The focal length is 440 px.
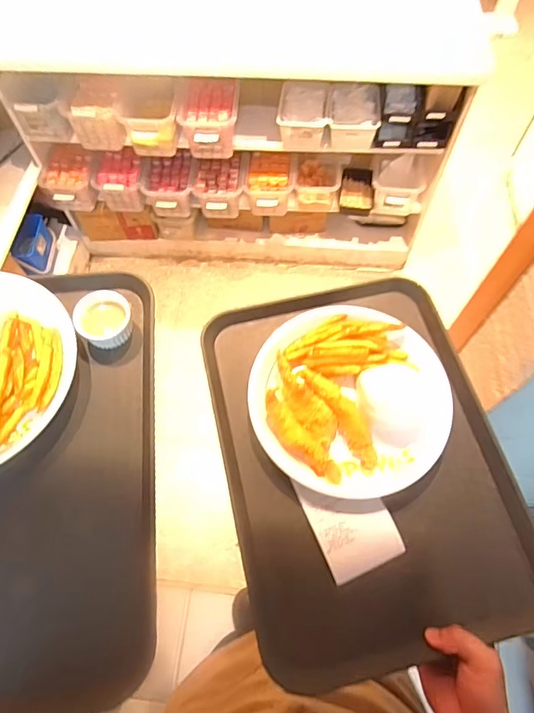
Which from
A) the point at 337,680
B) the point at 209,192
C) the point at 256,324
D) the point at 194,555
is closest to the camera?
the point at 337,680

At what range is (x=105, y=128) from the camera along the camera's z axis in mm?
1516

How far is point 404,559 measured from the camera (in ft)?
1.459

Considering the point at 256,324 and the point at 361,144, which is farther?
the point at 361,144

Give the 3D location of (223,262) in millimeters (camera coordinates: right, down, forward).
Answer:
(-212, -463, 2142)

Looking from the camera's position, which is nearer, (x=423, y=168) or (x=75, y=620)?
(x=75, y=620)

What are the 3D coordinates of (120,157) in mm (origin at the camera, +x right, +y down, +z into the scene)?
(-588, -795, 1746)

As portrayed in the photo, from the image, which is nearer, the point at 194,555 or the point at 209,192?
the point at 194,555

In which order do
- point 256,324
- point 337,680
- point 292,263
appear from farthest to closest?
point 292,263
point 256,324
point 337,680

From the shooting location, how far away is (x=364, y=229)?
1.977m

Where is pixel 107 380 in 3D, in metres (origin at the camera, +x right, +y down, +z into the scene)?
(-0.170, 0.025, 0.465)

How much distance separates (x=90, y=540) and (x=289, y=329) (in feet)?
0.992

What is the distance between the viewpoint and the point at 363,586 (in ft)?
1.430

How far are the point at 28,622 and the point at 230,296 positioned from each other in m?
1.796

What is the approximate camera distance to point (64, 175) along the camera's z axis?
5.655ft

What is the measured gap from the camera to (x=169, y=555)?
1.469m

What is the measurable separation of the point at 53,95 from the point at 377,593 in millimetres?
1792

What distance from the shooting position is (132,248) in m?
2.156

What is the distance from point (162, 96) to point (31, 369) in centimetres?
152.3

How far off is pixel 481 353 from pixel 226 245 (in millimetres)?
1585

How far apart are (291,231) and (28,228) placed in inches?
43.59

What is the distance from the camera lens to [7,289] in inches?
18.11

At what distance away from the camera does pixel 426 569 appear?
0.440 m
